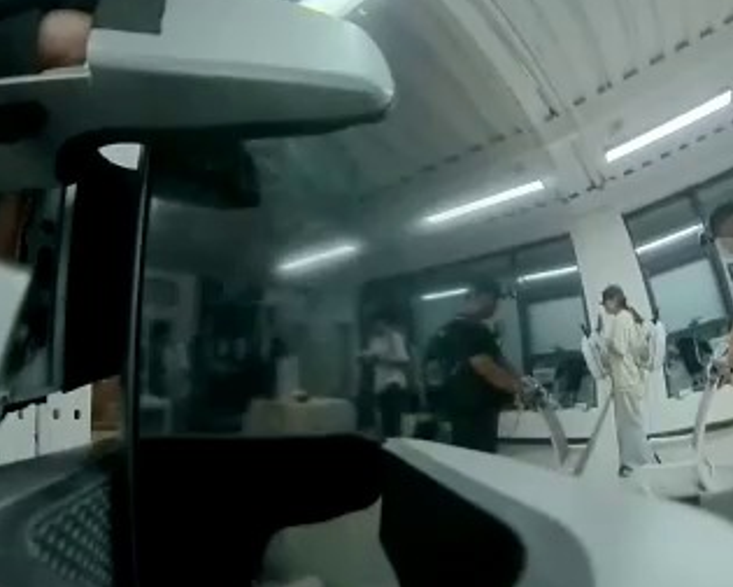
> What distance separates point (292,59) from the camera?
It's 9.0 centimetres away.
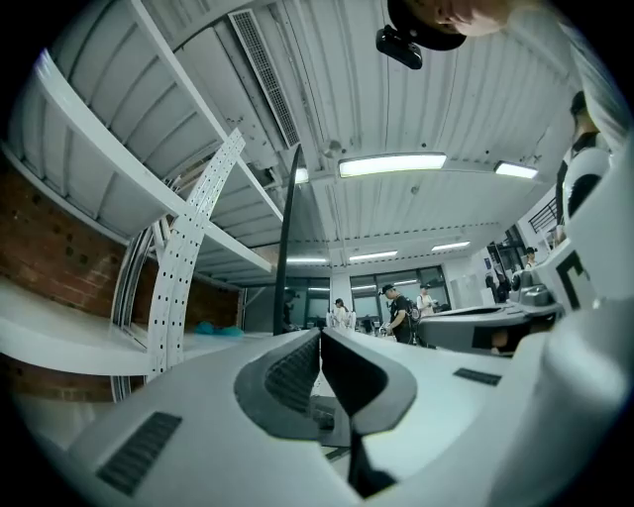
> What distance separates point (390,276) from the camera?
It's 458.5 centimetres away.
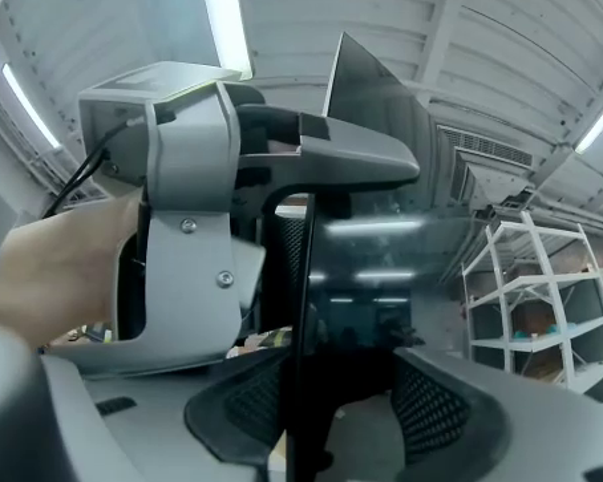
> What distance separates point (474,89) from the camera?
It's 103.7 centimetres away.
